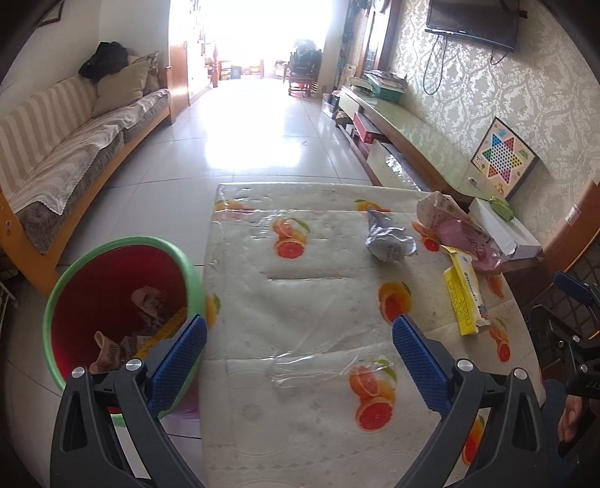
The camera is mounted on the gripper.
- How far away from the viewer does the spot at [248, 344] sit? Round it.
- 22 centimetres
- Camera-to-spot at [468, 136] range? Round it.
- 85 centimetres
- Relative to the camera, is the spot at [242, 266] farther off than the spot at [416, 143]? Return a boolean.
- false
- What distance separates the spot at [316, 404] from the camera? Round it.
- 19 centimetres
